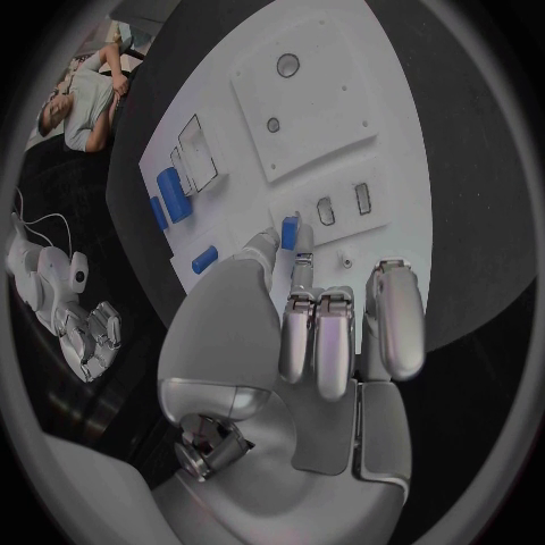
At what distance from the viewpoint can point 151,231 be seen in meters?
0.258

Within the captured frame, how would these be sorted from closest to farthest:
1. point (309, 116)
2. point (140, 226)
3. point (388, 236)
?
point (309, 116) → point (388, 236) → point (140, 226)

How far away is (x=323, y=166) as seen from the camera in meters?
0.126

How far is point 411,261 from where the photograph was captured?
12.9 centimetres

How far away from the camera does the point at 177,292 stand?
11.74 inches

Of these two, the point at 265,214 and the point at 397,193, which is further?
the point at 265,214

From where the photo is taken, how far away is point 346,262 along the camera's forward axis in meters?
0.144

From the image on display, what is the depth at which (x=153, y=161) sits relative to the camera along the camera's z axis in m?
0.183

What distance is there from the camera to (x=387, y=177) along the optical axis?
0.355ft

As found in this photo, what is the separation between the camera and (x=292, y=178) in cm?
14.0

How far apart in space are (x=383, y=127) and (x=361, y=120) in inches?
0.92

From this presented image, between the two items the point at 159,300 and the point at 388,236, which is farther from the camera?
the point at 159,300

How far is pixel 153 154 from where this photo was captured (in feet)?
0.582

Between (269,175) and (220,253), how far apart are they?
10.1cm

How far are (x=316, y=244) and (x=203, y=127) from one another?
160 millimetres

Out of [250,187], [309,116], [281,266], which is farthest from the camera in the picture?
[281,266]

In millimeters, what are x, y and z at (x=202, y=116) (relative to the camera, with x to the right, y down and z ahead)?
(-80, -140, 125)

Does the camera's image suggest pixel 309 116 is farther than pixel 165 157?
No

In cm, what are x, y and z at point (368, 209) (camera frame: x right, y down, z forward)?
(8.7, -4.7, 12.0)

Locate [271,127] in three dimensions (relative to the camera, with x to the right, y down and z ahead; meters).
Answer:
(-0.002, -0.109, 0.119)

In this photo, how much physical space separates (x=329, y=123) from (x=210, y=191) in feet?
0.490

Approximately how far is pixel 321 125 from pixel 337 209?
6.3cm

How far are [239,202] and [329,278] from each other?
0.128 meters
